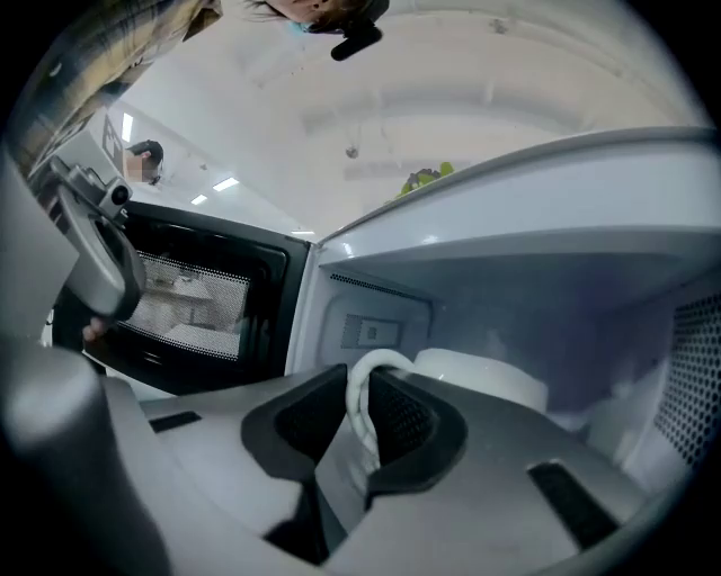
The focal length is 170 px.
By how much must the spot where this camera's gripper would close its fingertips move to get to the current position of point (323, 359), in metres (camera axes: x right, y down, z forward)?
(-0.045, 0.052, 0.112)

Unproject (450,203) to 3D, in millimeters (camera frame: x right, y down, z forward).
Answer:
(39, -35, 66)

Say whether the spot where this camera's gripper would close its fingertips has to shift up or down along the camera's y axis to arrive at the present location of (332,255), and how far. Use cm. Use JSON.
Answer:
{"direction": "up", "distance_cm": 8.0}

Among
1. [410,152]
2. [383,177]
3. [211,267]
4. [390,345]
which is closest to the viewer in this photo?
[211,267]

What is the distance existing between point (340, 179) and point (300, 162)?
1228 mm

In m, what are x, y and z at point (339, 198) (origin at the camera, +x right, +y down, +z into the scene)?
(-0.547, -2.079, 3.906)

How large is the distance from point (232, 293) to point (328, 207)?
13.137 feet

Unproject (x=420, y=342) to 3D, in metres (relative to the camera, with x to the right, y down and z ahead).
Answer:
(0.124, 0.126, 0.336)

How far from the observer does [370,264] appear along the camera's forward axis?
0.147m

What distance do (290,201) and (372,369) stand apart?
3386 mm

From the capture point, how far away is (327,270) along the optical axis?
0.677 ft

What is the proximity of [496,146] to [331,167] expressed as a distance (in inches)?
126.68

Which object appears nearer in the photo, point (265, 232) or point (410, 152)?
point (265, 232)

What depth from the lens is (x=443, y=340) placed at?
0.317m

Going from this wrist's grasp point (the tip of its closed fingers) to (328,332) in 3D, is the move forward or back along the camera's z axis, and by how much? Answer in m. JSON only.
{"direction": "forward", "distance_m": 0.120}

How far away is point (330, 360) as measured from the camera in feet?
0.751

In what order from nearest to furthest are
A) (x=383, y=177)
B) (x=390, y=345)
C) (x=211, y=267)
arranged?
1. (x=211, y=267)
2. (x=390, y=345)
3. (x=383, y=177)

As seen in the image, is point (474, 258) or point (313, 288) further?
point (313, 288)

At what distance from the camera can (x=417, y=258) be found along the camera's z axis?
0.301 feet

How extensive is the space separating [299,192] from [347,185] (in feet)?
4.839

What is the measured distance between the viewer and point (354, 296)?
24.4 centimetres

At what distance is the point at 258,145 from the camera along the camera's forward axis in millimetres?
1851

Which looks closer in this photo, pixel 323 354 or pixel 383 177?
pixel 323 354

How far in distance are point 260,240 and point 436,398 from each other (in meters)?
0.216

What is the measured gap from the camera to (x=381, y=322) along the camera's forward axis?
11.45 inches

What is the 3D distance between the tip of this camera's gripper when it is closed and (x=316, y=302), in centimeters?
10.9

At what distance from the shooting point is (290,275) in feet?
0.637
